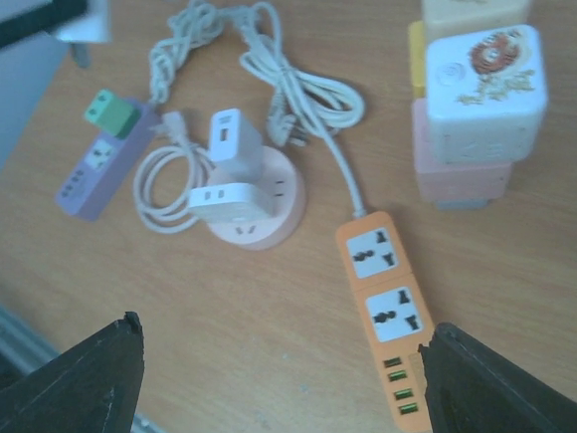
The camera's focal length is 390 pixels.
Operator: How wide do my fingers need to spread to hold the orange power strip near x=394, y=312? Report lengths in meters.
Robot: 0.048 meters
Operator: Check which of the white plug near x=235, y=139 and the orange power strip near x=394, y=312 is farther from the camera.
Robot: the white plug
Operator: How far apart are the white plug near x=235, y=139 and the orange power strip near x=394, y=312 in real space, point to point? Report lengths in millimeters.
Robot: 190 millimeters
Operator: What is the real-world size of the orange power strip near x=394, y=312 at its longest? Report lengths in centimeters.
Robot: 15.5 centimeters
